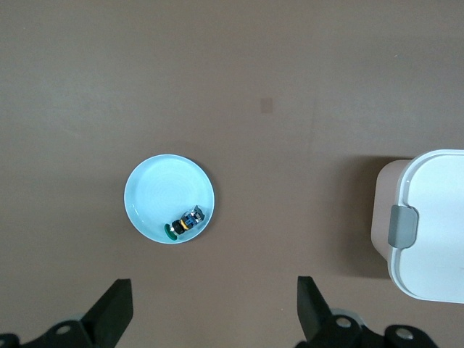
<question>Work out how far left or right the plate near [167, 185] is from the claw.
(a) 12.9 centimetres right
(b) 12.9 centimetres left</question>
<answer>b</answer>
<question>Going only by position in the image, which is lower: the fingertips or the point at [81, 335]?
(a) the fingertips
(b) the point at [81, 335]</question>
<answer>b</answer>
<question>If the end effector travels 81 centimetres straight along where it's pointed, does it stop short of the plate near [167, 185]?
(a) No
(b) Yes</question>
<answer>a</answer>
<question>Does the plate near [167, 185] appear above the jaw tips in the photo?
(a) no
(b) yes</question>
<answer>b</answer>
